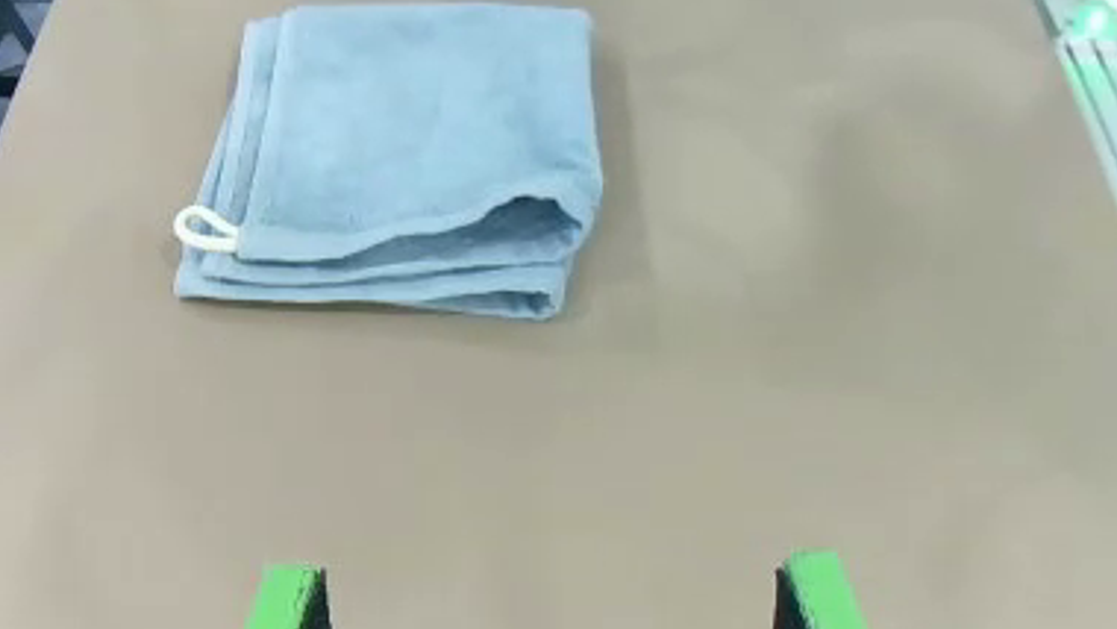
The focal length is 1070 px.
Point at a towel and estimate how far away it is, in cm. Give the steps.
Pixel: (410, 160)
Endpoints: (214, 144), (599, 166)
Apparent span = √((599 − 214)² + (166 − 144)²) = 386 px
Physical span ≈ 18.9 cm
Depth = focal length × physical span ÷ apparent span = 1070 × 18.9 ÷ 386 = 52.4 cm
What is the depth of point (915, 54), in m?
0.572
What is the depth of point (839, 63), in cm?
56.3
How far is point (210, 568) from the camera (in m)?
0.393
